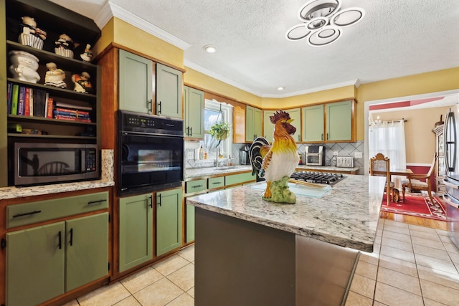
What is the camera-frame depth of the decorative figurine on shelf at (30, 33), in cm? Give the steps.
Opposite edges: (20, 28), (46, 35)
Real size across the view ≈ 22.8 cm
Size in the image = √((46 − 20)² + (35 − 28)²) = 27 px
Focal length ≈ 200 px
Depth = focal length × real size / size in the image = 200 × 22.8 / 27 = 168.9 cm
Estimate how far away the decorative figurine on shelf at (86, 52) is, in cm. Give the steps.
Opposite edges: (86, 44), (86, 62)
Real size across the view ≈ 19.0 cm
Size in the image = 62 − 44 = 18 px
Depth = focal length × real size / size in the image = 200 × 19.0 / 18 = 211.1 cm
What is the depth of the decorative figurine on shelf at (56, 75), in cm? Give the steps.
Opposite edges: (55, 63), (55, 86)
Real size across the view ≈ 22.2 cm
Size in the image = 86 − 63 = 23 px
Depth = focal length × real size / size in the image = 200 × 22.2 / 23 = 193.0 cm
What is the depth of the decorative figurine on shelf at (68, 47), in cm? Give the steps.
Opposite edges: (55, 41), (75, 49)
Real size across the view ≈ 20.9 cm
Size in the image = √((75 − 55)² + (49 − 41)²) = 22 px
Depth = focal length × real size / size in the image = 200 × 20.9 / 22 = 190.0 cm
